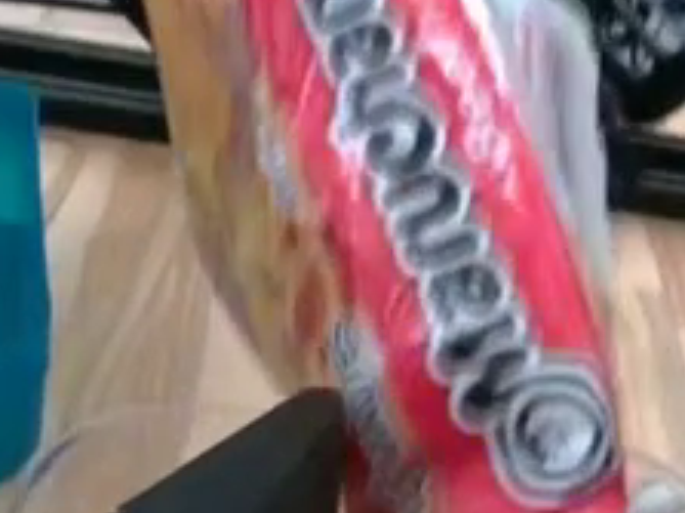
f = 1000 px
camera proximity the surface at column 72, row 431 vs the surface at column 529, row 99 - the surface at column 529, row 99
the surface at column 477, row 305 depth from viewpoint - 0.094 m
distance camera to the surface at column 336, row 333 - 0.103 m
sensor-to-surface at column 403, row 299 distance - 0.097 m
estimated depth of the surface at column 440, row 26 - 0.104 m
